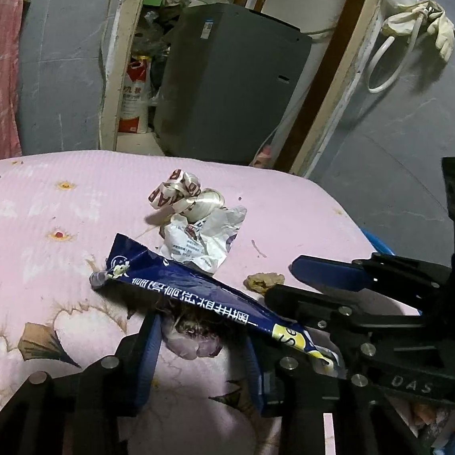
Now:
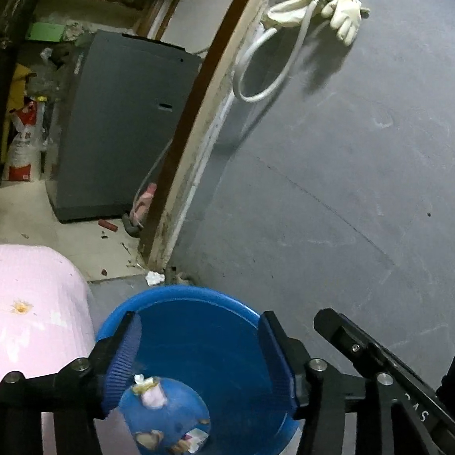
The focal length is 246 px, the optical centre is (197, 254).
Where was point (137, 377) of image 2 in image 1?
hidden
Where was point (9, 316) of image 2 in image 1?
[336, 215]
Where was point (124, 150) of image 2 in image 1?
[247, 113]
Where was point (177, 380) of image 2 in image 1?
hidden
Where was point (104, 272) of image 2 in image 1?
hidden
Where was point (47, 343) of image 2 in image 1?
[360, 233]
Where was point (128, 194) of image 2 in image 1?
[244, 153]
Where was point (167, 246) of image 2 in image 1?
hidden
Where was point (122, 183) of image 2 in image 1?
[241, 143]
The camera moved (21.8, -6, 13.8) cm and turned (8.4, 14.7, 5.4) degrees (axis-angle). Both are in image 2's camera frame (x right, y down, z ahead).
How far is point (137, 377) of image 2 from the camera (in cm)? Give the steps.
Match in image 1: hidden, so can't triangulate
Estimated depth: about 43.6 cm
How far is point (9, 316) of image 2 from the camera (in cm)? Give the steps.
Match in image 1: (336, 215)
Lens distortion: too large to triangulate
Estimated depth: about 13.3 cm
